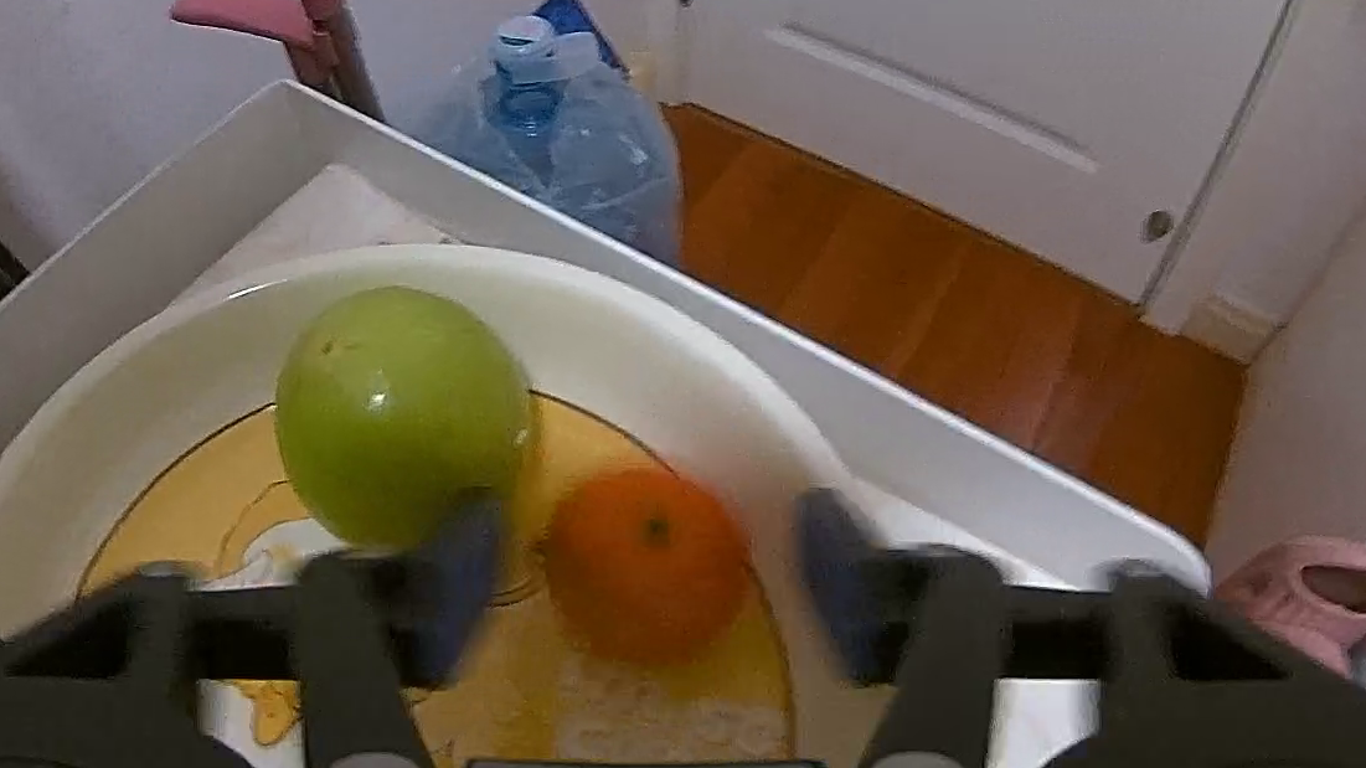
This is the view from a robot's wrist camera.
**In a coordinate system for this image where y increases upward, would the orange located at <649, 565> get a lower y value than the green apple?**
yes

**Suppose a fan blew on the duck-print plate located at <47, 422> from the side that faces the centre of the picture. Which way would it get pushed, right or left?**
left

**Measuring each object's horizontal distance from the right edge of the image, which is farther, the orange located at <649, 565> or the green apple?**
the green apple

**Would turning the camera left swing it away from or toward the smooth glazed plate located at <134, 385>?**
toward

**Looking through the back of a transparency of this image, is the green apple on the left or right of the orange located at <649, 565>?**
right

